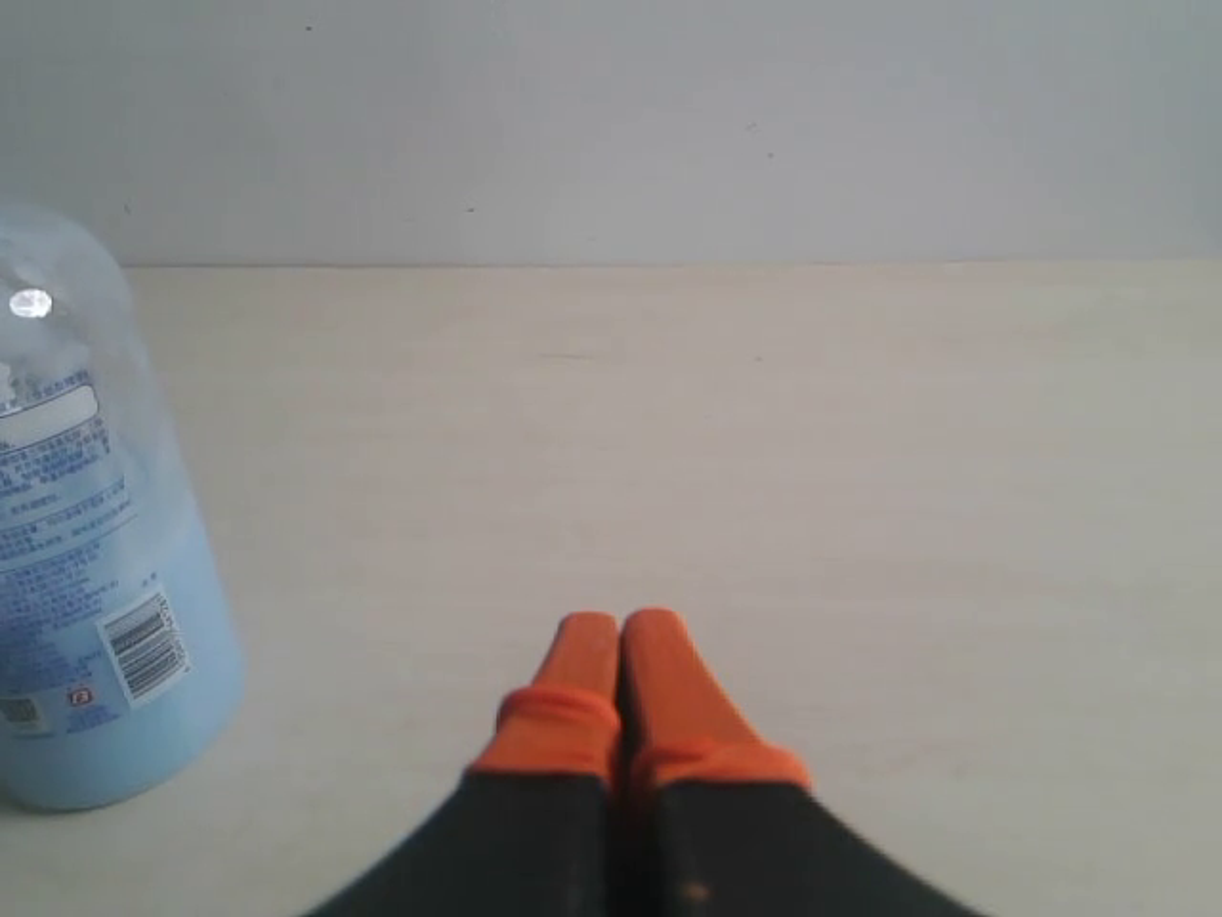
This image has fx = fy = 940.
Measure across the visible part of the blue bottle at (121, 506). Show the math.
True span ~ 17.0 cm
Edge pixels: (121, 272), (121, 799)
Span in the image = 799 - 272 = 527 px
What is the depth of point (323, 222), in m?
0.685
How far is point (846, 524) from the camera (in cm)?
43.2
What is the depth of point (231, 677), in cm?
33.7
